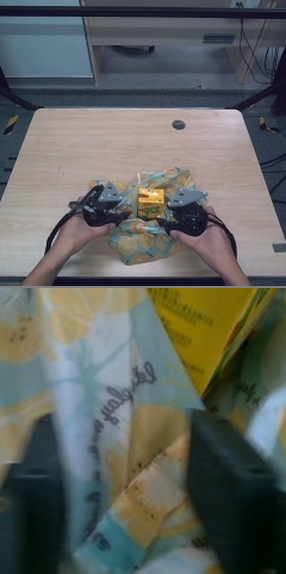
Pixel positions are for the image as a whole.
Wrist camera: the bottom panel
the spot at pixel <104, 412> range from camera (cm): 9.2
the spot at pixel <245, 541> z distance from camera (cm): 7.7
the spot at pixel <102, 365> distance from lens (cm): 9.3
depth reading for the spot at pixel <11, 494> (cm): 7.0
